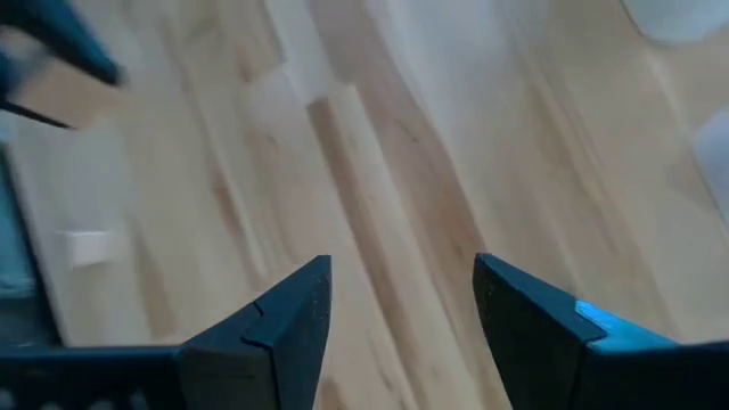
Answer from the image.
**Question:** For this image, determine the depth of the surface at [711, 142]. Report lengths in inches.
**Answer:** 8.7 in

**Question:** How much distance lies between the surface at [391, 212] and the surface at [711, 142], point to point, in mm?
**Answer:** 201 mm

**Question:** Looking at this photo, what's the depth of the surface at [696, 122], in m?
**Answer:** 0.223 m

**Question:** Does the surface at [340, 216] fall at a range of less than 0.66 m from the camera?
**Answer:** yes

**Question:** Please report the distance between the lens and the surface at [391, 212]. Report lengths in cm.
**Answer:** 27.2 cm

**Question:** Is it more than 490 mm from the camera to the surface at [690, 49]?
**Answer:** no

